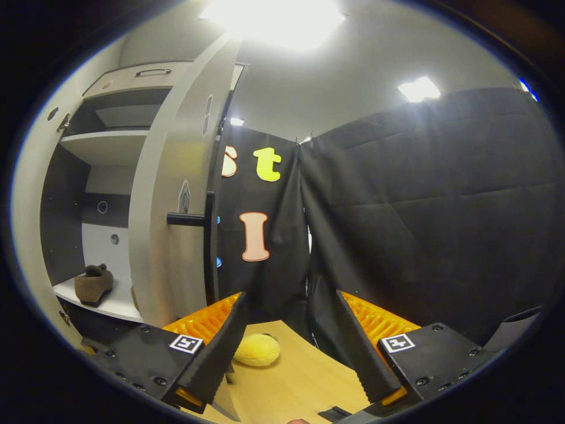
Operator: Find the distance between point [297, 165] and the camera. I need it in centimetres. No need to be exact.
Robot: Looks like 129cm.
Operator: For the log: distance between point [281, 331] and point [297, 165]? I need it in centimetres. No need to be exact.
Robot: About 118cm, straight-line.
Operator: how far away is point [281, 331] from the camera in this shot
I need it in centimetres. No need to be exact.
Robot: Close to 77cm.
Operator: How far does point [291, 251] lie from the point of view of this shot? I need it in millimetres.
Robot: The depth is 1143mm.
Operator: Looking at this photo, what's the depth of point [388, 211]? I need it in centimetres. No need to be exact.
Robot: About 71cm.
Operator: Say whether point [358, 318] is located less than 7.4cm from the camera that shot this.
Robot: no
